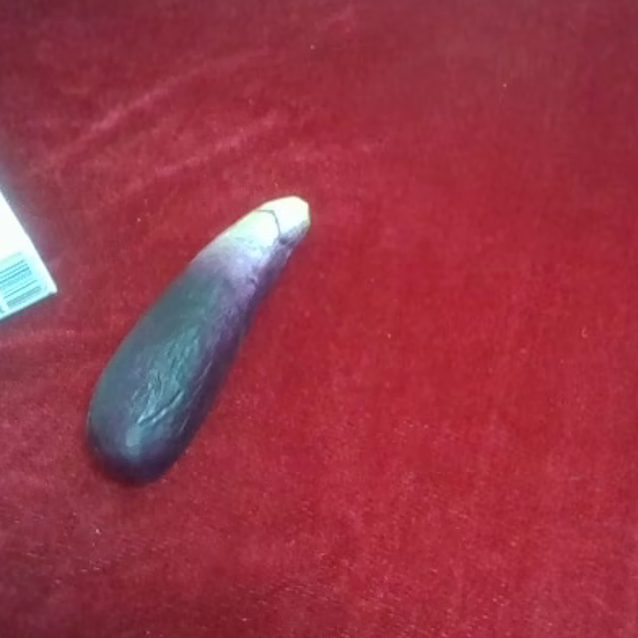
Q: Measure the width of the eggplant from the image.
A: 0.039 m.
Q: What distance is the eggplant from the camera at?
A: 0.396 m.
